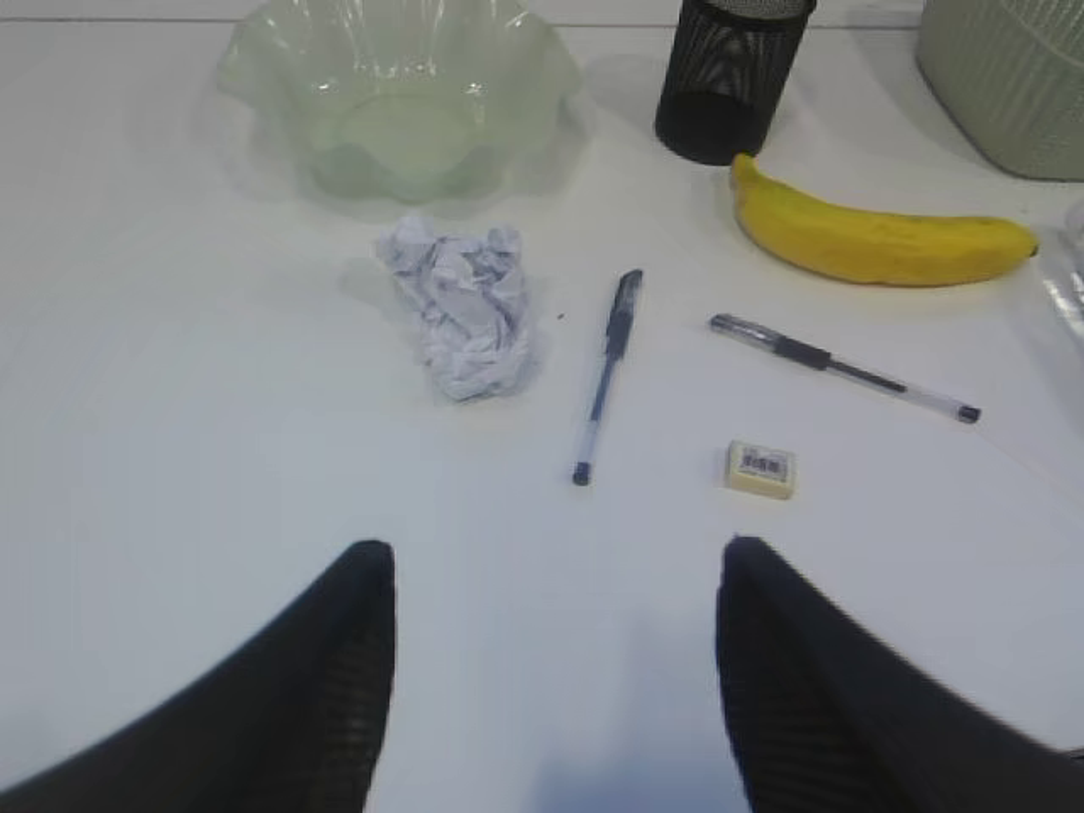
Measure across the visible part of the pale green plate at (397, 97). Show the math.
True span ≈ 19.7 cm
Edges: (244, 100), (561, 100)
Span in the image = 561 - 244 = 317 px
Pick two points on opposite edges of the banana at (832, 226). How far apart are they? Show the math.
True span ≈ 17.1 cm
Edges: (735, 202), (1008, 271)
Span in the image = √((1008 - 735)² + (271 - 202)²) = 282 px
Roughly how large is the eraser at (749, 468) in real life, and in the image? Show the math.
True span ≈ 3.3 cm
Edges: (726, 463), (794, 478)
Span in the image = √((794 - 726)² + (478 - 463)²) = 70 px
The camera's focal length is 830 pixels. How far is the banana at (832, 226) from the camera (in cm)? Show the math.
Distance from the camera = focal length · true span / span in the image = 830 · 17.1 / 282 = 50.3 cm
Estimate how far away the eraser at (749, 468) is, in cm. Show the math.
Distance from the camera = focal length · true span / span in the image = 830 · 3.3 / 70 = 39.1 cm
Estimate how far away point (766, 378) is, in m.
0.459
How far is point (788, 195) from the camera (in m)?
0.508
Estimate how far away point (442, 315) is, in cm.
43.9
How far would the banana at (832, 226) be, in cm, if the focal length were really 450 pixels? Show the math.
Distance from the camera = focal length · true span / span in the image = 450 · 17.1 / 282 = 27.3 cm
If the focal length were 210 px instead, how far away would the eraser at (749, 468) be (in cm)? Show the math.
Distance from the camera = focal length · true span / span in the image = 210 · 3.3 / 70 = 9.9 cm
